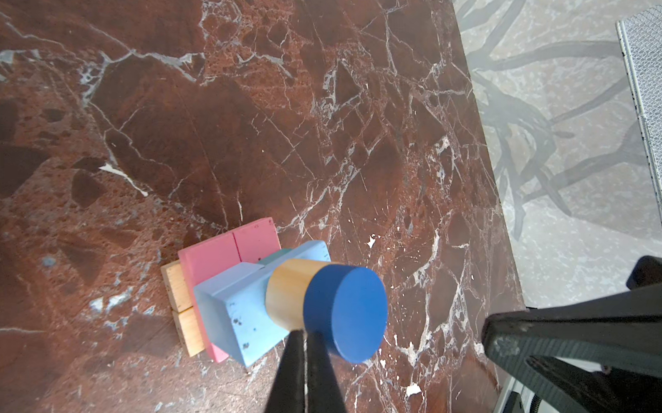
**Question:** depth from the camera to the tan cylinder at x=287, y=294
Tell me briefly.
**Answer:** 4.6 inches or so.

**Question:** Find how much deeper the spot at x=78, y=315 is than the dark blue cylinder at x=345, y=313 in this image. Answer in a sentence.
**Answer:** The spot at x=78, y=315 is 1.4 inches farther back.

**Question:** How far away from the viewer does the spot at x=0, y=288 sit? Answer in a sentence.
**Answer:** Its depth is about 4.6 inches.

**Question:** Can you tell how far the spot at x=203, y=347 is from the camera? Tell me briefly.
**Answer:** Approximately 6.4 inches.

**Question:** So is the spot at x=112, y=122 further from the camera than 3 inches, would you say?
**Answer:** Yes

